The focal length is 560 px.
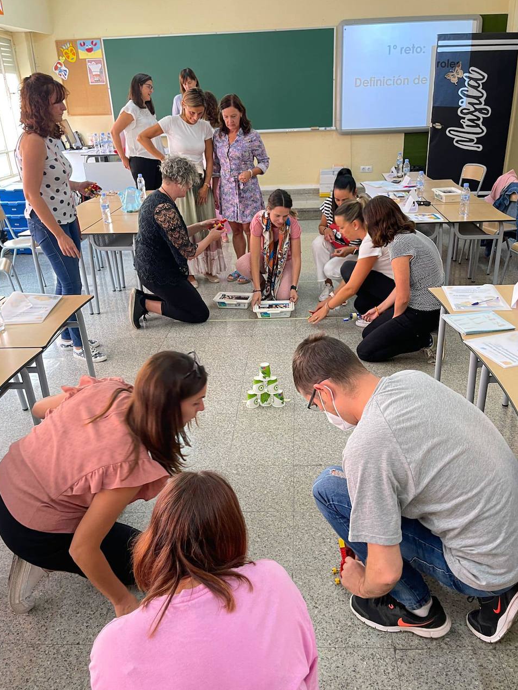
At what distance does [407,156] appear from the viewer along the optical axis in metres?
7.61

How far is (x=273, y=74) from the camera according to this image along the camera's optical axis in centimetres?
725

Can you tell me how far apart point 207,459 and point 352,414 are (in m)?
1.32

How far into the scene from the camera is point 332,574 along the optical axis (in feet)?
6.68

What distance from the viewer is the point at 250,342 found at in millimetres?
3994

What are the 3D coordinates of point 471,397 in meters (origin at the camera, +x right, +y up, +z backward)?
(0.99, -0.25, -2.60)

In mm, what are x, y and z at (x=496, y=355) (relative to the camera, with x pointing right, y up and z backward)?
(929, -41, -2191)

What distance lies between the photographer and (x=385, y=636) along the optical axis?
180 centimetres

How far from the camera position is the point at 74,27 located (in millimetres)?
7205

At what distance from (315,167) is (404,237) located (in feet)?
15.6

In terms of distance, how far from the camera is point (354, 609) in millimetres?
1882

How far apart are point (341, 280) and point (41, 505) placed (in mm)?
3516

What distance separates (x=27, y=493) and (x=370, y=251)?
2617mm

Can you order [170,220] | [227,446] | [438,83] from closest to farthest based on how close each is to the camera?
[227,446] → [170,220] → [438,83]

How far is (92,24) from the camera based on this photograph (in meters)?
7.17

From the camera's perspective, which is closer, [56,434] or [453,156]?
[56,434]

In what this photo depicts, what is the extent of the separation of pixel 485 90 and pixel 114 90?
184 inches

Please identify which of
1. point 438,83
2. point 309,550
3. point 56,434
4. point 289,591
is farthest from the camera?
point 438,83

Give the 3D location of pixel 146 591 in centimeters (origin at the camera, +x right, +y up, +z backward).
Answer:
(-21, -46, -104)

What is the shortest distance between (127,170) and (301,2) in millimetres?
3019

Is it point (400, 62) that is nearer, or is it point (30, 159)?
point (30, 159)

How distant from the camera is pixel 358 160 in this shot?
7641 mm

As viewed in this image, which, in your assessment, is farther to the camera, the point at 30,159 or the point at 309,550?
the point at 30,159
